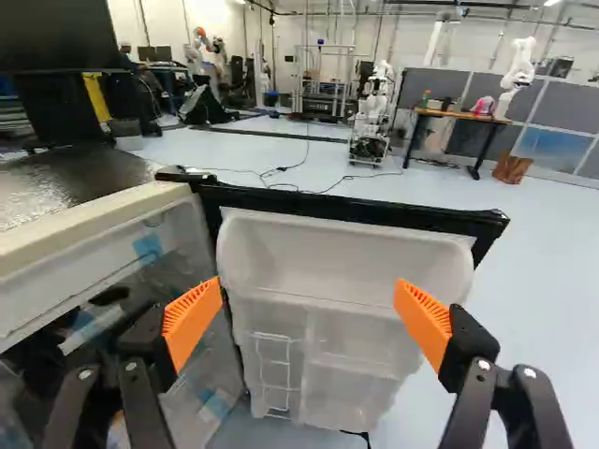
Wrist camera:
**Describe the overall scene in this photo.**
A two-fingered gripper is in front of a small open appliance that looks like a mini fridge, with its pale inner door panel facing the camera. Behind it is a bright lab-like room with a light floor, trailing cables, desks and robotic equipment. Grey partitions line the right side of the room.

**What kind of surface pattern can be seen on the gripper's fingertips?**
They have a row of fine parallel ridges.

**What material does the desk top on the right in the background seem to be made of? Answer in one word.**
Wood

**Is the fridge at (69, 188) or the spot at pixel (343, 113) the nearer one? Reply in plain English.**
The fridge at (69, 188) is nearer the lens.

**How far is the door at (345, 243) away from the fridge at (69, 188)? Reply in plain English.**
Looks like 42.0 cm.

